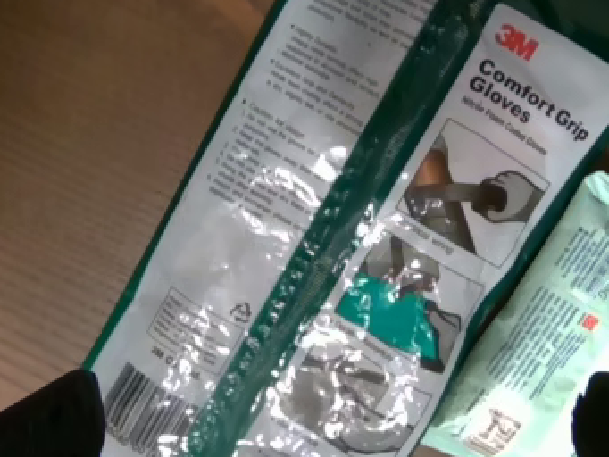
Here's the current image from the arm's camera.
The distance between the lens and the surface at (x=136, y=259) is 10 inches.
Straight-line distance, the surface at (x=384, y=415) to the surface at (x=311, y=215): 3 inches.
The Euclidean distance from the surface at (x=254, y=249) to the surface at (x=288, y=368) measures 2 inches.
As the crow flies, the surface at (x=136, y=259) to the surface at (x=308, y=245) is 3 inches.
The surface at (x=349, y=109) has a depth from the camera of 8 inches.
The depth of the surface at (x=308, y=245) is 9 inches.
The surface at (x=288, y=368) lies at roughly 9 inches from the camera.
